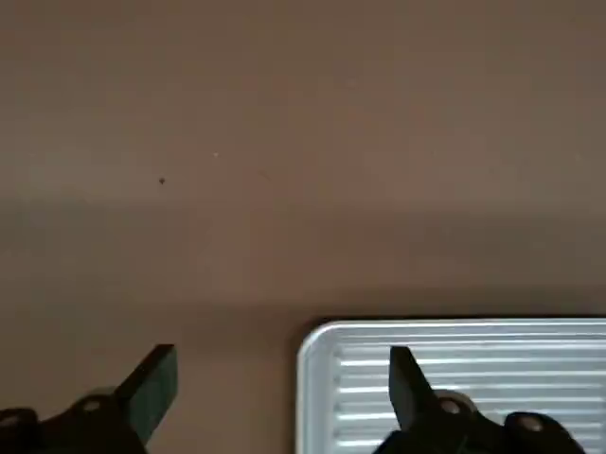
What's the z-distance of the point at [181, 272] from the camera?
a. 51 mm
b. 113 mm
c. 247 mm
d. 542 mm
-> c
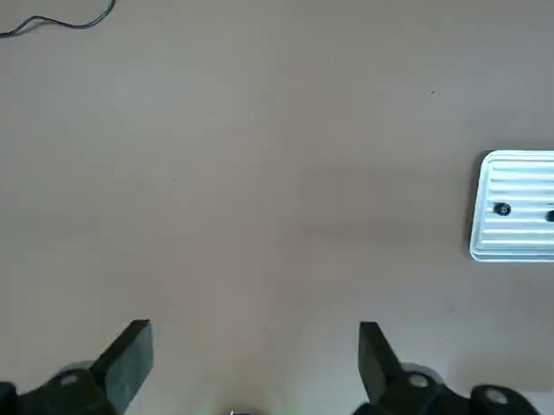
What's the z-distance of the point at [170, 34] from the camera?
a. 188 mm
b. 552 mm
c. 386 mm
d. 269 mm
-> b
